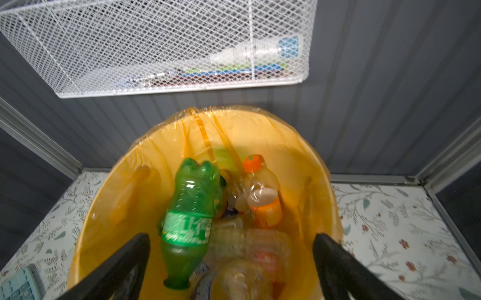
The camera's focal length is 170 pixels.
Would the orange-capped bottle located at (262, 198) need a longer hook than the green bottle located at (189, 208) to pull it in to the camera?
yes
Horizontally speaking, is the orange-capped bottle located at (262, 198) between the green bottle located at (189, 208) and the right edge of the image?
yes
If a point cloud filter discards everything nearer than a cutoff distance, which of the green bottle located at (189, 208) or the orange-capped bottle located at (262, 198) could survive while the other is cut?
the orange-capped bottle
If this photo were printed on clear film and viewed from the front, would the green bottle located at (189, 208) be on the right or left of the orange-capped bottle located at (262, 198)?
left
